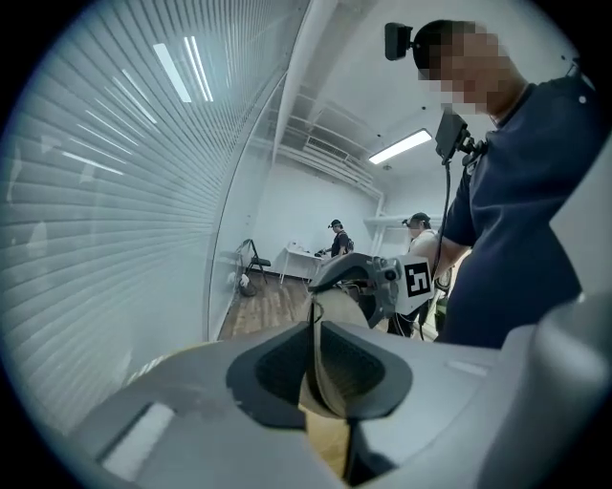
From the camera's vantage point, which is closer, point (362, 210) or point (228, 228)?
point (228, 228)

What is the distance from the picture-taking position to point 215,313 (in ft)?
3.391

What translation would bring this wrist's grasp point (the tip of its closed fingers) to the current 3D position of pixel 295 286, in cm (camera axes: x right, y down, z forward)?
(-33.1, 75.6, 290.9)

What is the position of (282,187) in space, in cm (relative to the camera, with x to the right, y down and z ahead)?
(-58.5, -129.3, 290.1)

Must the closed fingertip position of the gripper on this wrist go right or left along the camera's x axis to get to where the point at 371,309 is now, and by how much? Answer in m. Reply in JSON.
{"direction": "right", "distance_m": 0.085}

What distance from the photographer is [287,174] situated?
288.1cm

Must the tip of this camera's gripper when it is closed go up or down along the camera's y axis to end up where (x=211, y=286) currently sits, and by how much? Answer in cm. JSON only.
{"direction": "down", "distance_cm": 19.2}

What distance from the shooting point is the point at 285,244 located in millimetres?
3166

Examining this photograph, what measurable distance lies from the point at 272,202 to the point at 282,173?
68.5 centimetres

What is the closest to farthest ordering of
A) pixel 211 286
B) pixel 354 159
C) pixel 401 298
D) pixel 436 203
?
1. pixel 401 298
2. pixel 211 286
3. pixel 436 203
4. pixel 354 159

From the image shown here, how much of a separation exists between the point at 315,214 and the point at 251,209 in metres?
1.719

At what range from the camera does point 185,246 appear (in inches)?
18.58

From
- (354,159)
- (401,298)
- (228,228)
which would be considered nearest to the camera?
(401,298)

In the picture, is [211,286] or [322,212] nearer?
[211,286]

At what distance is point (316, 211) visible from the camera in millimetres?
3236

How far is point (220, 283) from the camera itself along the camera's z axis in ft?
3.500

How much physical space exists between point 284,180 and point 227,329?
9.320 ft

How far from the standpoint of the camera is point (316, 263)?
135.78 inches

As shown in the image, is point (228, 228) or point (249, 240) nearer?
point (228, 228)

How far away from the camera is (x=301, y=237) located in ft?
10.649

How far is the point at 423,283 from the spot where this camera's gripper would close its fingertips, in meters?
0.193

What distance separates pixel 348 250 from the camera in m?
2.521

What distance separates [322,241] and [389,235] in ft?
5.546

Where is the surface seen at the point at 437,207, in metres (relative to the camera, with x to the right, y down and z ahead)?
(2.470, -0.793, 2.215)

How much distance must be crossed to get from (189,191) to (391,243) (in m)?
3.739

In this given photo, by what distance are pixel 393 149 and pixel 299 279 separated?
3.160 meters

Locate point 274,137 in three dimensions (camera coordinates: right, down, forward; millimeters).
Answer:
(-480, -1523, 1654)
